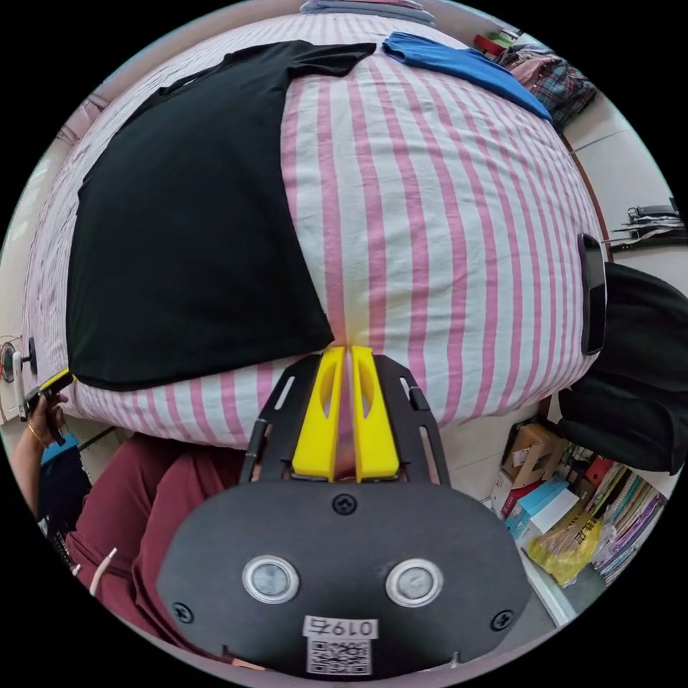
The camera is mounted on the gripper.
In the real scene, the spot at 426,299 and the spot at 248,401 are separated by 181 millimeters, point to point.
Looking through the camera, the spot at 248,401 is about 164 millimeters away.
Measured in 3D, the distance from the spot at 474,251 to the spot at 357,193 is 119 millimeters.
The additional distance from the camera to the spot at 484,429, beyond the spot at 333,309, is 800 millimeters.
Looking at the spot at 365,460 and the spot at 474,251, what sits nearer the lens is the spot at 365,460.
